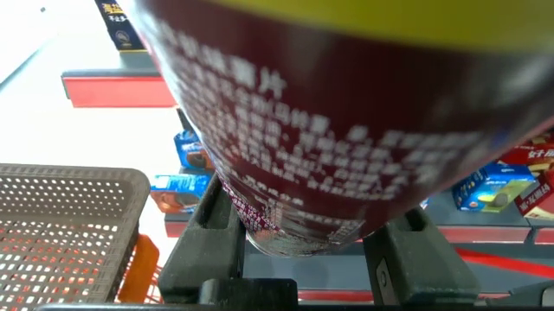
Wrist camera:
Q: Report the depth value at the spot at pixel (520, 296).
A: 29.0 cm
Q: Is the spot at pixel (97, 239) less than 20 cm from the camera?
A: no
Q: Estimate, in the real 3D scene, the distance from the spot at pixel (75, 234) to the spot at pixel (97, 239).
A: 3.1 cm
